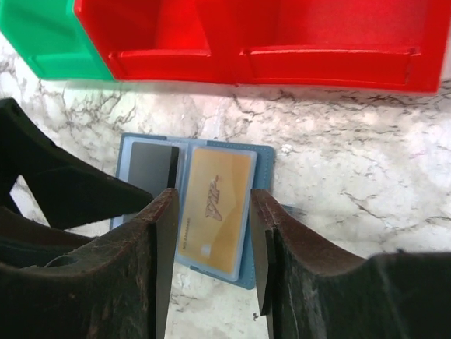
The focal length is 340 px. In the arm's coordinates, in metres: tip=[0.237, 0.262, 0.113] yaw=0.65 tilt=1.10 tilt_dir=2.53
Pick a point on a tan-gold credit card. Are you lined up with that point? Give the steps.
Tan-gold credit card: pixel (222, 171)
Going straight down, the gripper lands at: (293, 197)
Error right in the picture ≈ -0.053 m
Error up in the picture ≈ 0.020 m
Picture right, in the arm's axes = (cos(yaw), sin(yaw)) = (cos(0.65), sin(0.65)) = (0.796, 0.605)
Picture up, in the arm's axes = (-sin(yaw), cos(yaw)) = (-0.605, 0.796)
Move = error right × picture right + error up × picture up = -0.053 × (0.796, 0.605) + 0.020 × (-0.605, 0.796) = (-0.054, -0.016) m
Target = tip + move = (0.237, 0.262) + (-0.054, -0.016) = (0.183, 0.246) m
Length of the move = √((-0.054)² + (-0.016)²) = 0.056 m
Lined up (within 0.02 m)? 0.056 ≥ 0.02, so no
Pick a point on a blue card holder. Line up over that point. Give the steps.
Blue card holder: pixel (265, 152)
Going straight down, the gripper lands at: (293, 197)
Error right in the picture ≈ -0.019 m
Error up in the picture ≈ 0.032 m
Picture right, in the arm's axes = (cos(yaw), sin(yaw)) = (cos(0.65), sin(0.65)) = (0.796, 0.605)
Picture up, in the arm's axes = (-sin(yaw), cos(yaw)) = (-0.605, 0.796)
Move = error right × picture right + error up × picture up = -0.019 × (0.796, 0.605) + 0.032 × (-0.605, 0.796) = (-0.034, 0.014) m
Target = tip + move = (0.237, 0.262) + (-0.034, 0.014) = (0.203, 0.276) m
Length of the move = √((-0.034)² + 0.014²) = 0.037 m
Already lined up (within 0.02 m)? 0.037 ≥ 0.02, so no
